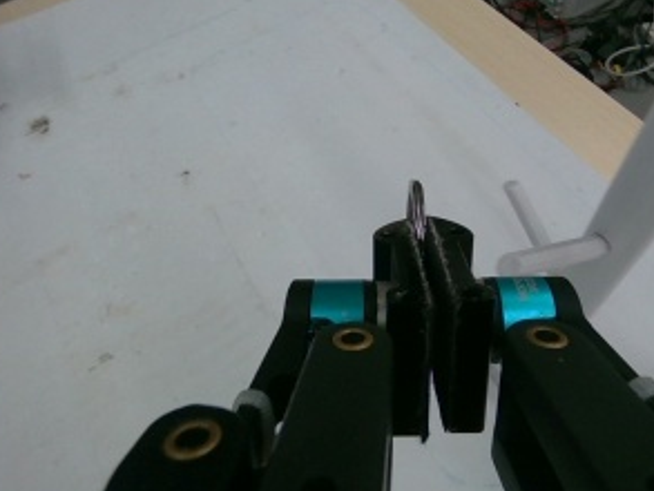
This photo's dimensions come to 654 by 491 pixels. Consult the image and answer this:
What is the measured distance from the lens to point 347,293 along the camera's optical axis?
9.2 cm

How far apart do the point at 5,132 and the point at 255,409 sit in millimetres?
470

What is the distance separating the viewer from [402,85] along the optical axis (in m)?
0.39

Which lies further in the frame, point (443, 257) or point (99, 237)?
point (99, 237)

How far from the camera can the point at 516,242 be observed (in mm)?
305

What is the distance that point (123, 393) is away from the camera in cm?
30.1

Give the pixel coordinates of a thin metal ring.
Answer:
[414, 213]

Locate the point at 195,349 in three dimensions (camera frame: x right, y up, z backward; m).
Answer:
(-0.081, -0.064, -0.308)

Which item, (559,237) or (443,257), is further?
(559,237)

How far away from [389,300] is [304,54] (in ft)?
1.27

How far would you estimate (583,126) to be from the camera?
1.185 feet

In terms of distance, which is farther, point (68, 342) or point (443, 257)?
point (68, 342)

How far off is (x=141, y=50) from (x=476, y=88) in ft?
1.02

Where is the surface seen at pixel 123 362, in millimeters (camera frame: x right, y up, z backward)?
(-125, -73, -311)

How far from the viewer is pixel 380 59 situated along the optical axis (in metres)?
0.41

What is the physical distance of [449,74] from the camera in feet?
1.27

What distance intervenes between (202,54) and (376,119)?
0.18 m

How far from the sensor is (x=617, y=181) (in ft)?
0.44
